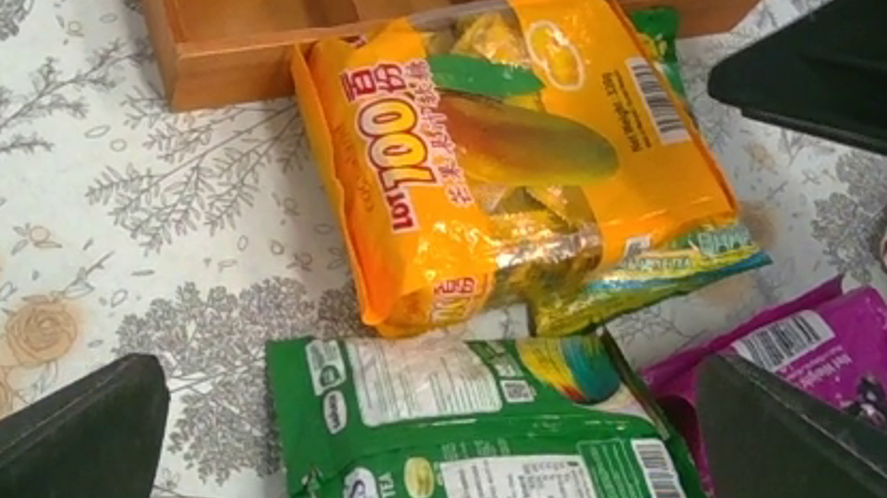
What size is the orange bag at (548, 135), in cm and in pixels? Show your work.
Real size ≈ 16.5 cm
Edge pixels: (331, 199), (674, 98)
Size in pixels = √((674 − 331)² + (199 − 98)²) = 358 px
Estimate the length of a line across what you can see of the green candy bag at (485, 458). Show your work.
Real size ≈ 16.3 cm
Edge pixels: (289, 492), (670, 428)
Size in pixels = √((670 − 289)² + (492 − 428)²) = 386 px
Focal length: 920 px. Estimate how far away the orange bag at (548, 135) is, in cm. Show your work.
Distance from the camera = focal length × real size / size in pixels = 920 × 16.5 / 358 = 42.4 cm
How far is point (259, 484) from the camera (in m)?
0.38
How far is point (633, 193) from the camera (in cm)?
40.5
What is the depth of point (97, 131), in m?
0.42
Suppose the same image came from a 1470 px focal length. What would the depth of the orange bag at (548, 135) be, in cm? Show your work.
Distance from the camera = focal length × real size / size in pixels = 1470 × 16.5 / 358 = 67.8 cm
